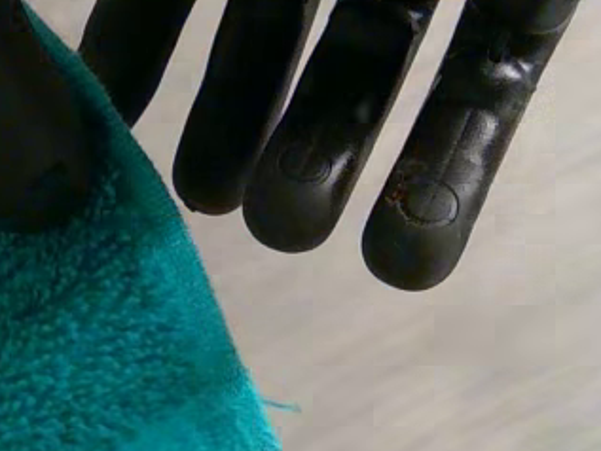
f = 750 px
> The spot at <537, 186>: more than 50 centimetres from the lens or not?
Yes.
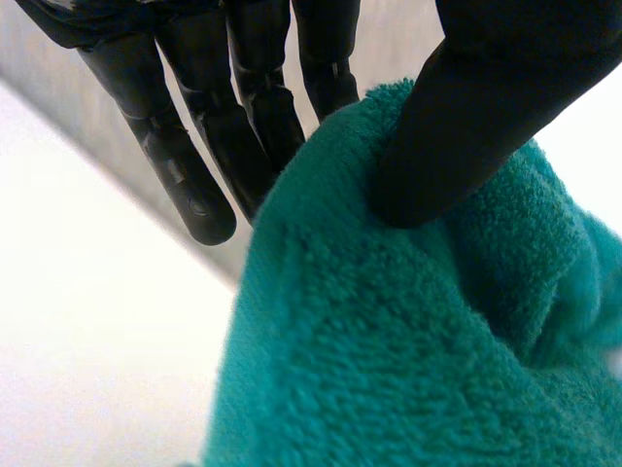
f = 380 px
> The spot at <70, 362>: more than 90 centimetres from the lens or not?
No.
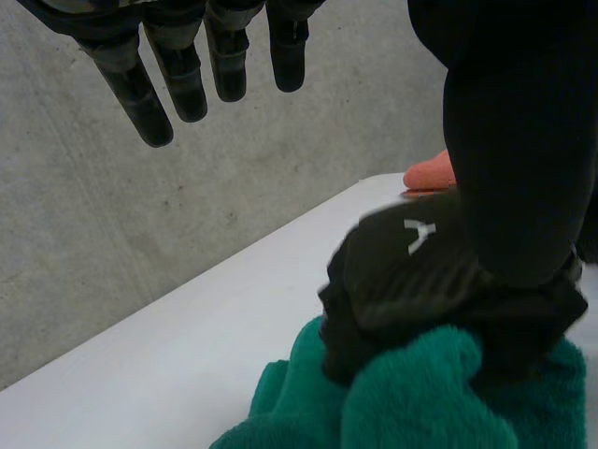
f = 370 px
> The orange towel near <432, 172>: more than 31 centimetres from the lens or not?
Yes.
